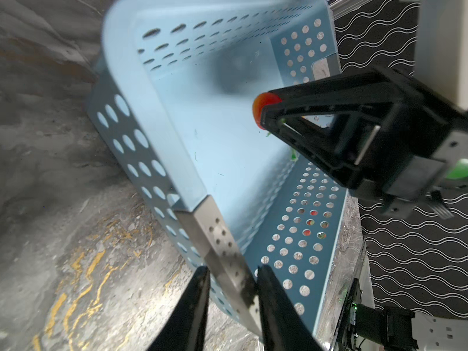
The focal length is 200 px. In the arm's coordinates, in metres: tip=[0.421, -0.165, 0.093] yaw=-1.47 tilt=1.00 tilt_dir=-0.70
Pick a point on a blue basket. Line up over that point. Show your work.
Blue basket: at (188, 118)
Where the gripper would land: (233, 277)
Offset right in the picture ≈ 0.016 m (measured in the arm's xy plane; from this camera angle, the point appears left of the landing spot)
Offset up in the picture ≈ 0.100 m
Picture right, in the arm's axes = (cos(yaw), sin(yaw)) = (cos(-1.47), sin(-1.47)) = (0.101, -0.995)
Picture up, in the arm's axes = (-sin(yaw), cos(yaw)) = (0.995, 0.101)
Move = offset right × picture right + offset up × picture up = 0.016 × (0.101, -0.995) + 0.100 × (0.995, 0.101) = (0.101, -0.006) m
Goal = tip + move = (0.421, -0.165) + (0.101, -0.006) = (0.522, -0.171) m
Length of the move = √(0.101² + (-0.006)²) = 0.101 m
Lined up already (within 0.02 m)? 0.101 ≥ 0.02, so no
